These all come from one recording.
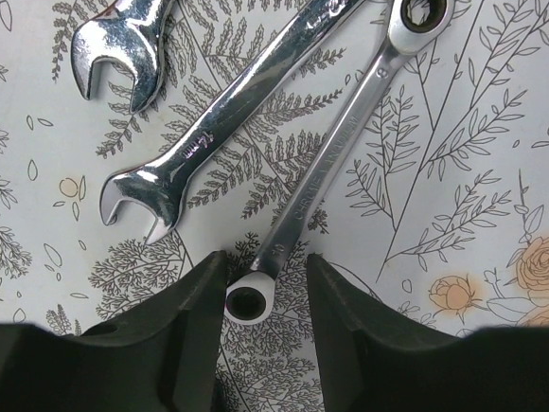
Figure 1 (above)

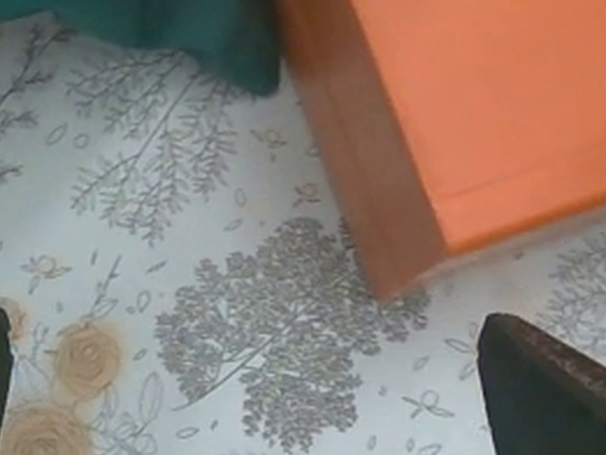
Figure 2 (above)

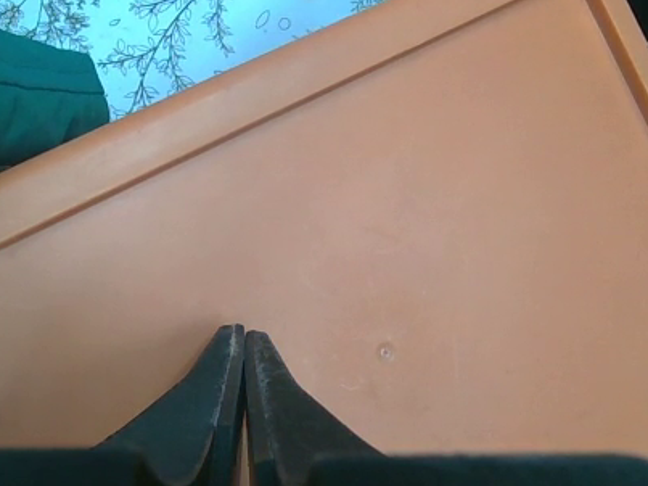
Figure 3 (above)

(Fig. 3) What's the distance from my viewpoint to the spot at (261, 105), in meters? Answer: 0.156
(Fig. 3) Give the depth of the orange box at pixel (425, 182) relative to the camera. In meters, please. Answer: 0.171
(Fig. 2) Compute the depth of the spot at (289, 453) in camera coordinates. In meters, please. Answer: 0.370
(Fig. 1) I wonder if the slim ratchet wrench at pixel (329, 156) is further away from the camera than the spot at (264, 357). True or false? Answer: False
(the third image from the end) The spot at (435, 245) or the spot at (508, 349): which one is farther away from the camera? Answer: spot at (435, 245)
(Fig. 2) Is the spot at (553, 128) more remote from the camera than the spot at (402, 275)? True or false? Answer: False
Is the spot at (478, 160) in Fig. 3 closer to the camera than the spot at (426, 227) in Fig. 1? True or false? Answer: False
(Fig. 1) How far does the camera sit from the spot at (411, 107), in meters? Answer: 0.129
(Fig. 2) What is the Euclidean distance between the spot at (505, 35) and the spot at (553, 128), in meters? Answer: 0.029
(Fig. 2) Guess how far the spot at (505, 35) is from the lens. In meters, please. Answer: 0.250
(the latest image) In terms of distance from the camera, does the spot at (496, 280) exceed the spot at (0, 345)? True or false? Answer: True
